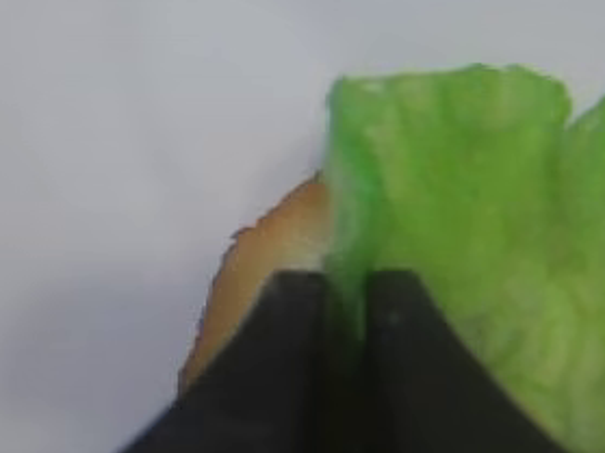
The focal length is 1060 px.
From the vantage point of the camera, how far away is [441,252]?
0.157 metres

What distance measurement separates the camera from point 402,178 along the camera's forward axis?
154 mm

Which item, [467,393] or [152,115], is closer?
[467,393]

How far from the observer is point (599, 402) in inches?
6.50

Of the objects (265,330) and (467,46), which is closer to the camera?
(265,330)

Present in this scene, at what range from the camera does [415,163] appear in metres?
0.156

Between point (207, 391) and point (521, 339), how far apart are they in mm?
85

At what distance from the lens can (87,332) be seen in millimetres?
231

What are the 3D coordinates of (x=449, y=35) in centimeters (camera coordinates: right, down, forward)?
(2.8, -3.6, 19.9)

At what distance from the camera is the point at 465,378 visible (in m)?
0.093

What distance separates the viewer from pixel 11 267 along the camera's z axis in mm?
241

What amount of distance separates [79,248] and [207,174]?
0.114ft

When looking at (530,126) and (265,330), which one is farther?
(530,126)

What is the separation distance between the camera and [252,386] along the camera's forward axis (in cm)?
9.1

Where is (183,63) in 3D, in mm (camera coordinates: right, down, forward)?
(-25, -35, 224)

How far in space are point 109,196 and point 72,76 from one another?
0.029m

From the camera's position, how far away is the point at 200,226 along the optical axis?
22.1 cm

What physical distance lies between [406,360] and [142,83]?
146 mm

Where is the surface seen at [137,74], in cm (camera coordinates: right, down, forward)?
(-3.6, -3.3, 22.9)

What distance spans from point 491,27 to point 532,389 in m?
0.069

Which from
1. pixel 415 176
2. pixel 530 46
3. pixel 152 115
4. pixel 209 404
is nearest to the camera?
pixel 209 404

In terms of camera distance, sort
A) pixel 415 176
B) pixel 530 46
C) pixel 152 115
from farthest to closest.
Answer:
pixel 152 115, pixel 530 46, pixel 415 176
